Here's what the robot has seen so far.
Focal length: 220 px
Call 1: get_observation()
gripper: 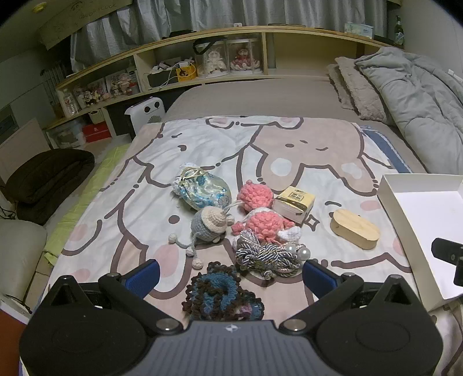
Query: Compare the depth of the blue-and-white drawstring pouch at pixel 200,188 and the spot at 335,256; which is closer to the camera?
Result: The spot at 335,256.
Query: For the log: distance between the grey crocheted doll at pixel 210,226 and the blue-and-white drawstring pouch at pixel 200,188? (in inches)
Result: 3.8 in.
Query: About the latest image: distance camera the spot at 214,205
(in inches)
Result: 13.9 in.
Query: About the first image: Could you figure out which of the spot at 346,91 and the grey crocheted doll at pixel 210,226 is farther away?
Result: The spot at 346,91.
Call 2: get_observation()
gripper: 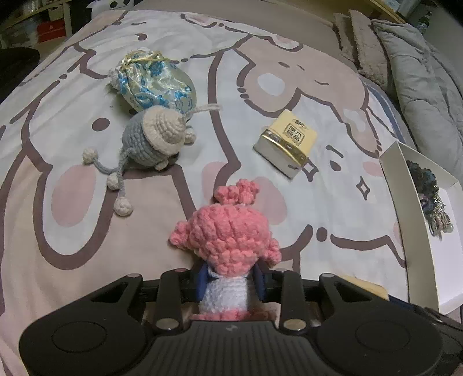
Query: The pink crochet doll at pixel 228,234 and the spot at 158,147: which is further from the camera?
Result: The spot at 158,147.
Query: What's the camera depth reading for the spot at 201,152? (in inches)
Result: 8.1 in.
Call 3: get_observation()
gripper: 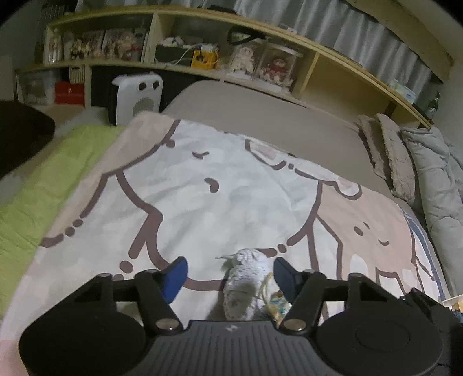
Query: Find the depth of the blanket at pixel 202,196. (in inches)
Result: 11.5 in.
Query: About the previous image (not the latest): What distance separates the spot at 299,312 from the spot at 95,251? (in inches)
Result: 5.7 in.
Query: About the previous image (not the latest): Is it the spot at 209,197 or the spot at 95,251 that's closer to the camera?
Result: The spot at 95,251.
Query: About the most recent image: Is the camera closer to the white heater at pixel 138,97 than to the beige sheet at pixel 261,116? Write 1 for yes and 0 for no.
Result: 0
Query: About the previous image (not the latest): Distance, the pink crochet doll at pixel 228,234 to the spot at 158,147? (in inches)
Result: 3.5 in.
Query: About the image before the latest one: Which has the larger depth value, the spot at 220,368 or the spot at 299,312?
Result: The spot at 299,312.
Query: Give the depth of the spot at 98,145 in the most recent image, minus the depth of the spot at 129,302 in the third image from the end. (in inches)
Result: 16.7 in.
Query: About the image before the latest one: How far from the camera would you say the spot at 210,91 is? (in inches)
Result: 9.8 in.
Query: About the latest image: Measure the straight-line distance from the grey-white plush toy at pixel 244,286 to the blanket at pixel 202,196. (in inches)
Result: 5.8 in.
